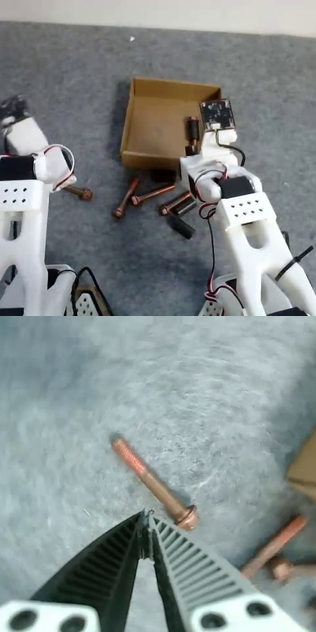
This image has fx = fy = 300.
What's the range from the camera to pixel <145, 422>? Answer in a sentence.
The camera is separated from pixel <145, 422> by 7.7 inches.
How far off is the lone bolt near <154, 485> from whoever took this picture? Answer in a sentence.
The lone bolt near <154, 485> appears at a camera distance of 7.8 inches.
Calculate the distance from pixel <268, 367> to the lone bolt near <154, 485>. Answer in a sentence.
distance from pixel <268, 367> to the lone bolt near <154, 485> is roughly 4.3 inches
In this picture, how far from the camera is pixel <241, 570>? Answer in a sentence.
From where the picture was taken, pixel <241, 570> is about 8.1 inches away.
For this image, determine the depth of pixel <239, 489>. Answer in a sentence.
By my estimate, pixel <239, 489> is 8.1 inches from the camera.
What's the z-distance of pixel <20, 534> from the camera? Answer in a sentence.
The camera sees pixel <20, 534> at a depth of 7.8 inches.
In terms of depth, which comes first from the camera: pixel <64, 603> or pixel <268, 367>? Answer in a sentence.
Looking at pixel <64, 603> and pixel <268, 367>, what sits nearer the lens is pixel <64, 603>.
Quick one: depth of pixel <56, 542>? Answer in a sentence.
Along the camera's viewing axis, pixel <56, 542> is 7.9 inches out.
